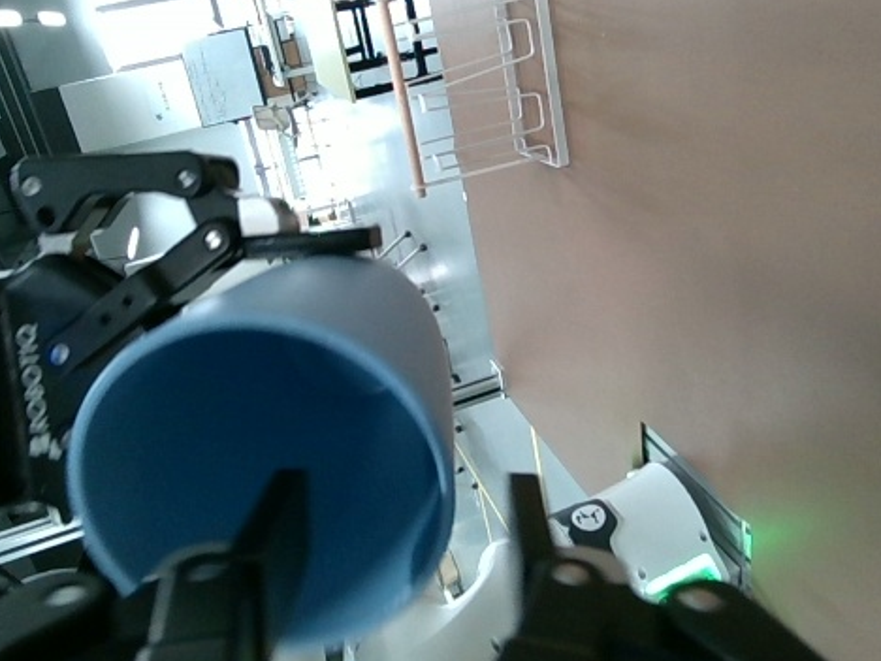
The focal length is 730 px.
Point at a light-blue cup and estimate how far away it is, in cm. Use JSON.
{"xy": [311, 368], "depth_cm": 22.1}
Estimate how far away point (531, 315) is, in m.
1.093
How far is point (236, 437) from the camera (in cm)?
19.3
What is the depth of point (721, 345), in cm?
68.7
